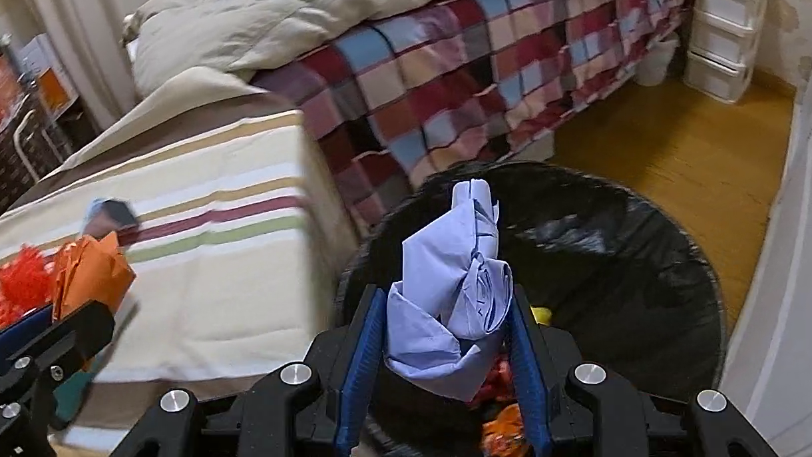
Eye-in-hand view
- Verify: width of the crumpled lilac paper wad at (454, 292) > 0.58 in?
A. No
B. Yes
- B
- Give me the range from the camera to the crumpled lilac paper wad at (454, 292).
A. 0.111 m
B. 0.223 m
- A
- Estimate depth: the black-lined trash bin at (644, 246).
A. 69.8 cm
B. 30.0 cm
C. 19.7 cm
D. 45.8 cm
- B
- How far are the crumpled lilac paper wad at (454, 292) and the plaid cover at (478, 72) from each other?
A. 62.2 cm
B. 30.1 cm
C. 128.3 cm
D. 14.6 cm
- A
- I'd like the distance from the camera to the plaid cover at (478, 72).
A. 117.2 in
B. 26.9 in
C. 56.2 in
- B
